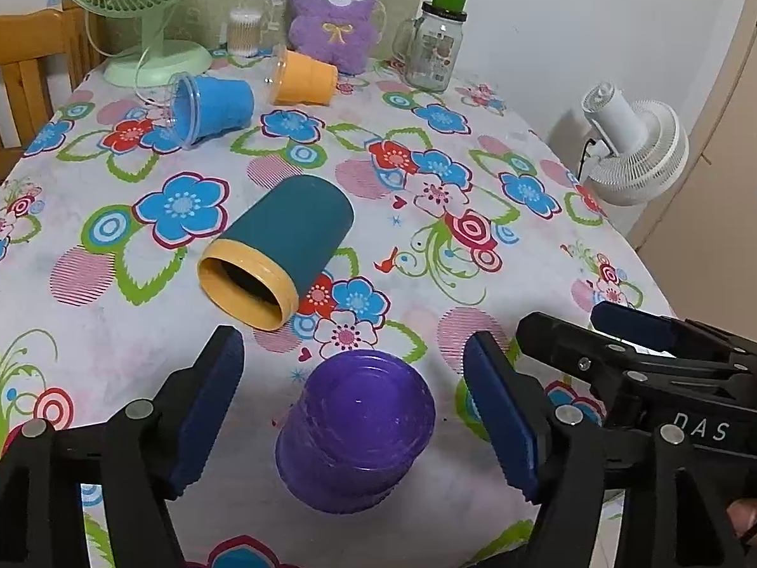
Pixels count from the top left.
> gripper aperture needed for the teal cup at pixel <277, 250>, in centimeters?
6 centimeters.
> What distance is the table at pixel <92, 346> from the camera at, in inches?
8 inches.
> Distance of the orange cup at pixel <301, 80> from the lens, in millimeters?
442 millimeters.
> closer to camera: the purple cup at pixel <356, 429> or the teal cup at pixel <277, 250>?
The purple cup.
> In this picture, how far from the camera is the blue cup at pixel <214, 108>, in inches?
14 inches.
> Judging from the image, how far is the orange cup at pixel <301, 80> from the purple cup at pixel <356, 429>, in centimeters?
41 centimeters.
